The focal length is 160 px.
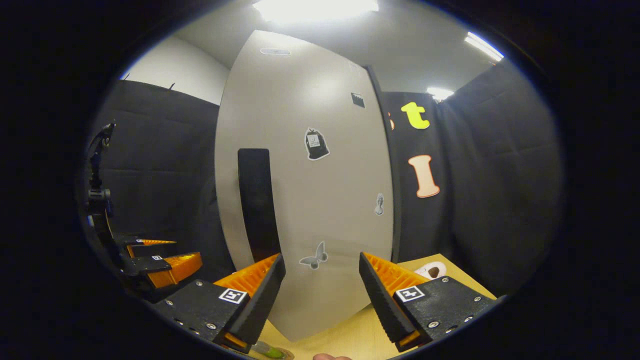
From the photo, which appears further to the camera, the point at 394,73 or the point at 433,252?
the point at 394,73

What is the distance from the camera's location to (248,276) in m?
0.093

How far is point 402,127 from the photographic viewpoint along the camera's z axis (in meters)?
0.983

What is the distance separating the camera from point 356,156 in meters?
0.291

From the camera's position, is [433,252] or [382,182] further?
[433,252]

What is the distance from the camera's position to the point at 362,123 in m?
0.309

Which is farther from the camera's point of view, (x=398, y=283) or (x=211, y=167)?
(x=211, y=167)

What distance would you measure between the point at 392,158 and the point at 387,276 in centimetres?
32.9

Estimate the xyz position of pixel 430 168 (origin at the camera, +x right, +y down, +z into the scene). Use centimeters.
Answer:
(72.6, -11.2, 86.8)

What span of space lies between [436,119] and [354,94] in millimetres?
1100

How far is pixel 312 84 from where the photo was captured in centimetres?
24.0

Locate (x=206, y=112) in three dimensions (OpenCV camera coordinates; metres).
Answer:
(-0.857, -0.611, 0.853)

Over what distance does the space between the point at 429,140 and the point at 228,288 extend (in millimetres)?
1262

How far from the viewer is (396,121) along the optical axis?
1.004 m

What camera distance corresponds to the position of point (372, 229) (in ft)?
1.023

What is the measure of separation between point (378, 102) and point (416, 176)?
28.39 inches

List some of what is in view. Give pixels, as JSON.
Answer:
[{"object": "bench", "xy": [345, 340]}, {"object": "bottle", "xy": [272, 352]}]

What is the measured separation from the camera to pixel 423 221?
0.818 m
